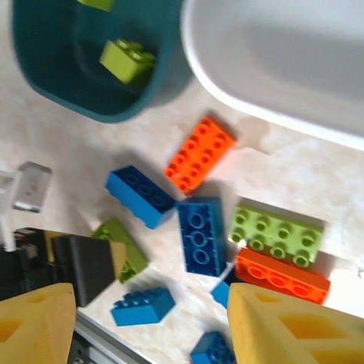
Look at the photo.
Prompt: Given the gripper's current pointing direction, how far ahead of the fingertips is the white tub at pixel <301, 68>? Give it in centimetres. Number only.
Response: 13.6

Prompt: Does the end effector need a leftward or rightward shift to align with the white tub at pixel <301, 68>?
Response: right

